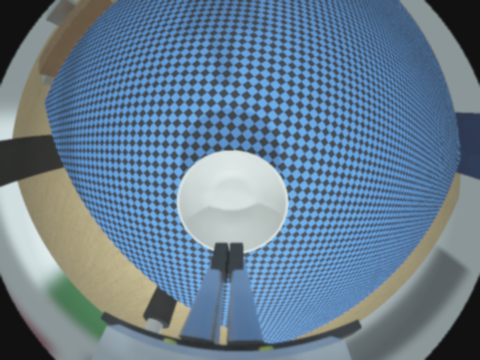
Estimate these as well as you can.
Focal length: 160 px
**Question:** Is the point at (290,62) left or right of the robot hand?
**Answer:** Right.

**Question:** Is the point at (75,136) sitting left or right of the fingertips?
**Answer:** Left.

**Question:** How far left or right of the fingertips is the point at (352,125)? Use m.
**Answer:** Right: 0.193 m.

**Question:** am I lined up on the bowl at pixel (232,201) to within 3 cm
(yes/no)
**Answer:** Yes.

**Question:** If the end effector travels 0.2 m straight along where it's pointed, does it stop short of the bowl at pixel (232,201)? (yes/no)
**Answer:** No.

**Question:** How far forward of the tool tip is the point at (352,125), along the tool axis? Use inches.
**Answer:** ~5.4 in.

